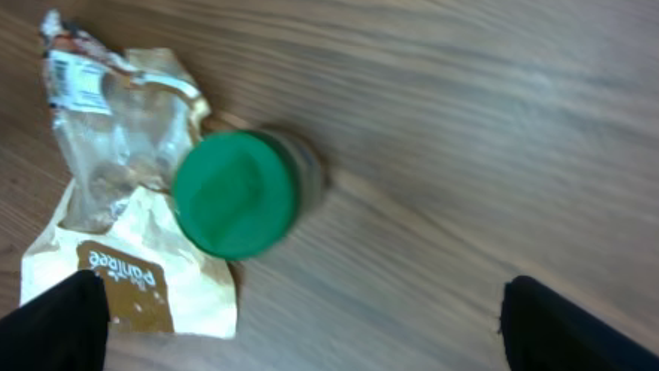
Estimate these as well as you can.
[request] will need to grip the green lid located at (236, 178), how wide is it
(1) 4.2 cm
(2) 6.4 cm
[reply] 2
